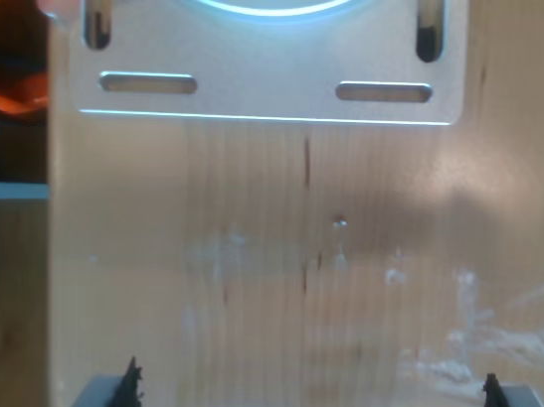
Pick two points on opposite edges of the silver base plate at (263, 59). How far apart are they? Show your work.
Actual size ≈ 12.5 cm
Edges: (70, 62), (464, 62)
Size in the image = 464 - 70 = 394 px
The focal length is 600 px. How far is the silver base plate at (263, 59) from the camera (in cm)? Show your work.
Depth = focal length × actual size / size in the image = 600 × 12.5 / 394 = 19.0 cm
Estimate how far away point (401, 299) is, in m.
0.206
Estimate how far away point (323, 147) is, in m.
0.201
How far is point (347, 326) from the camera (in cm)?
20.7
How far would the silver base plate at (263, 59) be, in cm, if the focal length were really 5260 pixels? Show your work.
Depth = focal length × actual size / size in the image = 5260 × 12.5 / 394 = 166.9 cm
